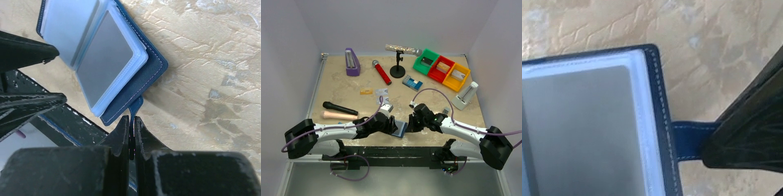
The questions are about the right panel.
Input: depth from camera for the grey credit card at column 578, row 159
In inches, please.
Output: 6.6 inches
Input: depth from camera for the point at column 562, row 8
In inches, please.
Output: 7.8 inches
Input: depth from camera for the point at column 646, row 147
In inches, please.
Output: 7.1 inches
Input: depth from camera for the point at column 523, row 112
In inches, please.
Output: 6.5 inches
Input: depth from camera for the point at column 621, row 185
In inches, please.
Output: 6.7 inches
Input: depth from camera for the point at column 753, row 164
In inches, please.
Output: 7.2 inches
Input: Need depth of the point at column 647, row 23 from the camera. In inches, please.
Output: 8.9 inches
Input: Where along the depth axis is the point at column 590, row 99, counting from the camera, in inches?
Output: 6.8 inches
